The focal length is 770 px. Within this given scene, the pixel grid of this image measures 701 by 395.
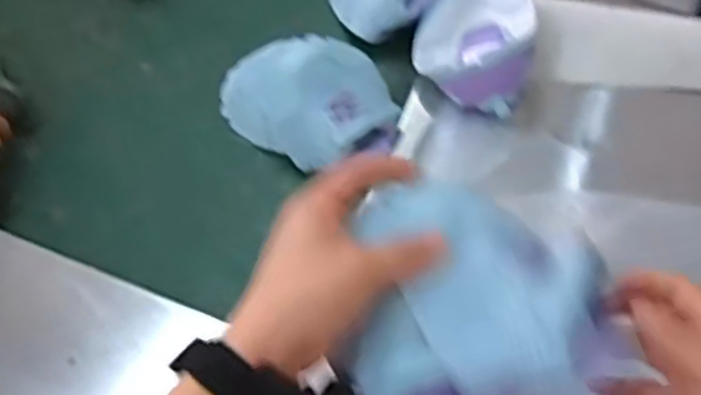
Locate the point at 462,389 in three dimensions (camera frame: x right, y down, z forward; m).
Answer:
(0.053, 0.091, 0.369)

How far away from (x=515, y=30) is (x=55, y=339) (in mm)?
521

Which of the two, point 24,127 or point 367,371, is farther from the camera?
point 24,127

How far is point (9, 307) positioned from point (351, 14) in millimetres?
454

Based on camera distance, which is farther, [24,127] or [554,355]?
[24,127]

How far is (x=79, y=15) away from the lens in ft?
2.880

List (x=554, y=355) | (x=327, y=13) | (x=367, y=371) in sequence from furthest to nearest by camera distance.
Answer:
(x=327, y=13)
(x=367, y=371)
(x=554, y=355)

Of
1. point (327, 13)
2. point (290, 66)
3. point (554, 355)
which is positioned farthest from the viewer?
point (327, 13)

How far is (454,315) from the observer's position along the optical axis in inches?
15.25

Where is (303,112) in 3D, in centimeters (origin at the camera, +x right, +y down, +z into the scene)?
(-4.5, -8.2, 74.8)

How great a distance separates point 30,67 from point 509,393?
0.689m

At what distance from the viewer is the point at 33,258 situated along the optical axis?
715 mm

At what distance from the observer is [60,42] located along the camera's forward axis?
2.831 feet

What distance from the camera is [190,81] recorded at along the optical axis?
84.0 cm

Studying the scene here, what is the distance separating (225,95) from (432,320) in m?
0.496

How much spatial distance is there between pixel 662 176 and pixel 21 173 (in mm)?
685

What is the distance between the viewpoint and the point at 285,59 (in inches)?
29.84

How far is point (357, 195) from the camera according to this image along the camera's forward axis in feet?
1.374

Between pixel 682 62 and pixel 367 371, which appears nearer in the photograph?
pixel 367 371

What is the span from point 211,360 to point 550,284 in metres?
0.170

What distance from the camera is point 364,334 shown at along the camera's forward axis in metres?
0.405

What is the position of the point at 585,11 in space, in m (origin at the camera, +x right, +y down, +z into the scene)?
(0.240, -0.190, 0.794)

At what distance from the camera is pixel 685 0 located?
859 mm
